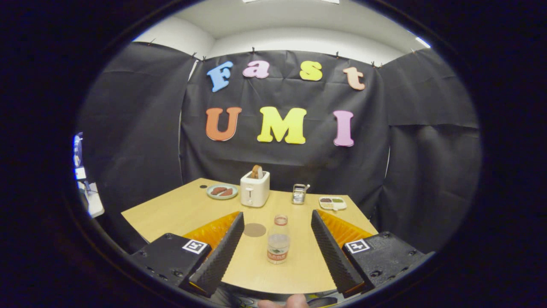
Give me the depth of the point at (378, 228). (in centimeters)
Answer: 84.6 cm
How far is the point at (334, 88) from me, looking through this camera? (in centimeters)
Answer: 96.7 cm
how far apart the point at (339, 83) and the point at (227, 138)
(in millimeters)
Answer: 1088 mm
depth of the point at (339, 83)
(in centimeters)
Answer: 96.0 cm
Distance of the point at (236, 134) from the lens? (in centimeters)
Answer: 105.1 cm
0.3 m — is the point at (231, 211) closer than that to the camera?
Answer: no
